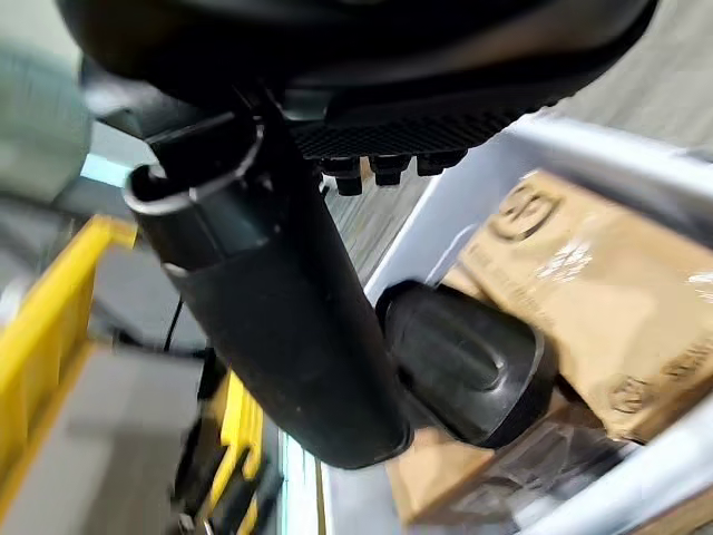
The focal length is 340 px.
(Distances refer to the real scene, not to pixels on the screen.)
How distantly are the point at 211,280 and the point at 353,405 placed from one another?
0.138 feet

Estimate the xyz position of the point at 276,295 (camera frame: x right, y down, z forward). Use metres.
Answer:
(-0.015, 0.003, 0.063)

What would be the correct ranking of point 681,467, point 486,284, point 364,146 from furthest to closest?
1. point 486,284
2. point 681,467
3. point 364,146

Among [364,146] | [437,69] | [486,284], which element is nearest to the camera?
[437,69]

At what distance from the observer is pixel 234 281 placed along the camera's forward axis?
2.35 inches

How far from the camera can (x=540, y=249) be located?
29.1 centimetres

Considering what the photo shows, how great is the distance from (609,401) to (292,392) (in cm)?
23.1

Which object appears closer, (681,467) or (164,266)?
(164,266)

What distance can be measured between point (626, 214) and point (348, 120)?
0.900 feet

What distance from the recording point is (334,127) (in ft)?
0.210

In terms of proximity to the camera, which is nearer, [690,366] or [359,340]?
[359,340]

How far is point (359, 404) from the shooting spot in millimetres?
78

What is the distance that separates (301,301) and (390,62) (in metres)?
0.042

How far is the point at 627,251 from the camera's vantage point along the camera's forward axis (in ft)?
0.779

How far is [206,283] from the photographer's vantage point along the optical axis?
0.060m

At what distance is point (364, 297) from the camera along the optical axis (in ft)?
0.259

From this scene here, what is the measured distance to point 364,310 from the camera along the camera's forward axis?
7.6 centimetres

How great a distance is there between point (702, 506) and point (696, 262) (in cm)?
13.9

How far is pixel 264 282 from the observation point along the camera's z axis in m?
0.061

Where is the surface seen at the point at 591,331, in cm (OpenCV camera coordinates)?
(16.6, 3.8, 23.7)

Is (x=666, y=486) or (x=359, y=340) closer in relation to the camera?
(x=359, y=340)

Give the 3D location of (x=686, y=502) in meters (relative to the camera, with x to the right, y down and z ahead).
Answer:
(0.180, 0.122, 0.177)
